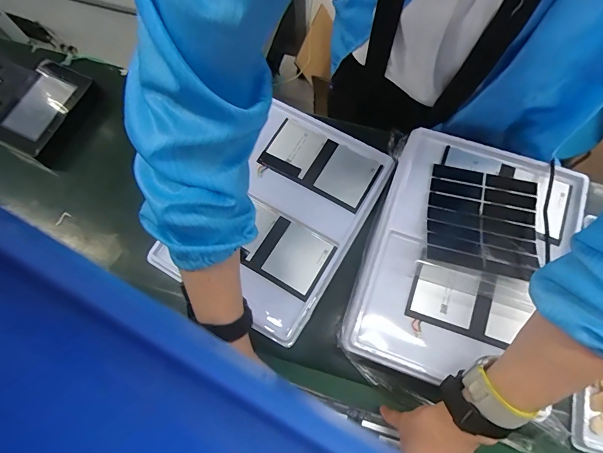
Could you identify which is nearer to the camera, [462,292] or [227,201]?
[227,201]

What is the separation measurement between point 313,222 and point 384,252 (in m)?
0.124

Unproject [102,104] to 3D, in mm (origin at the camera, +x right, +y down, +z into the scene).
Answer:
(-355, -216, 670)

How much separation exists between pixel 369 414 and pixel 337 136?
40.7 cm

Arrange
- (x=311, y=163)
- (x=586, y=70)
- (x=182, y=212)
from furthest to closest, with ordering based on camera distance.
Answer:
(x=311, y=163) > (x=586, y=70) > (x=182, y=212)

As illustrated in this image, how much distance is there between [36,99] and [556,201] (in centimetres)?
85.4

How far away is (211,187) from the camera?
0.317m

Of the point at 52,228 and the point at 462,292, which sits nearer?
the point at 462,292

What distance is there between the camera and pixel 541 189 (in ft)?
1.663

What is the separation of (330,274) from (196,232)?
0.256 m

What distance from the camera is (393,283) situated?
47.7 centimetres

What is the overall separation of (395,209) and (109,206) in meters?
0.463

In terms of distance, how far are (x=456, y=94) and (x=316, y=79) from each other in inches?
31.59

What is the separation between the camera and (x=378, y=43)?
50.6 centimetres

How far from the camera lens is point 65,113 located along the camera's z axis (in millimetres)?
624

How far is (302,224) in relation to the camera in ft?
1.834

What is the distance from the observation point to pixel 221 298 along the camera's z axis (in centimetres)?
36.7

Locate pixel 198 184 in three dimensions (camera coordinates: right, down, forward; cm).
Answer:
(-8.7, -3.5, 31.3)

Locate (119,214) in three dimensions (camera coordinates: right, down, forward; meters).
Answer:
(-0.305, -0.020, 0.622)

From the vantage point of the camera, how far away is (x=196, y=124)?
0.954 feet

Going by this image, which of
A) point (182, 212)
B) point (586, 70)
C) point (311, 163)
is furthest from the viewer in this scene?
point (311, 163)

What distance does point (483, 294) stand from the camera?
46.4 centimetres
